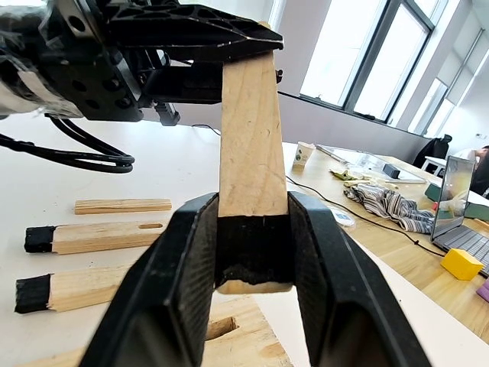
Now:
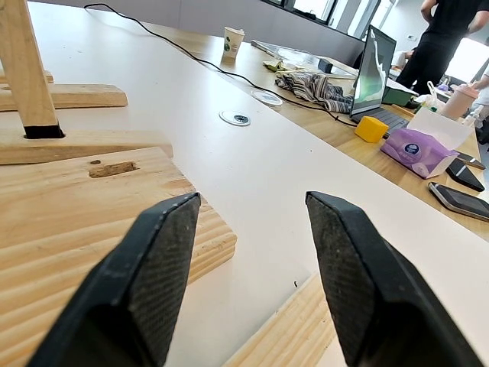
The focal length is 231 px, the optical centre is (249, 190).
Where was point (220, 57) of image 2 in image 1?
[291, 165]
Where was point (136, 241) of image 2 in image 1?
on the gripper
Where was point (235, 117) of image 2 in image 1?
hidden
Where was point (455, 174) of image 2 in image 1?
out of view
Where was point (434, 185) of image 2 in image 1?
out of view
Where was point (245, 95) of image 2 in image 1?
hidden
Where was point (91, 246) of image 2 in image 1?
out of view
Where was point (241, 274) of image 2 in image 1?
out of view
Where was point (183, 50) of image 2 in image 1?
hidden
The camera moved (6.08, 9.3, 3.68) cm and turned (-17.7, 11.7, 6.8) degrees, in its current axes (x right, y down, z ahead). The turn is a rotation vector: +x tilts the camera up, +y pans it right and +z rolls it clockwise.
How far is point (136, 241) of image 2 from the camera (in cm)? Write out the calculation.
Same point in image 1: it moves with the camera, so can't triangulate
Depth by eye: about 6.3 cm
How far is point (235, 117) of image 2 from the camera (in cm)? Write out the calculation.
Same point in image 1: hidden, so can't triangulate
Depth by eye: about 43.4 cm
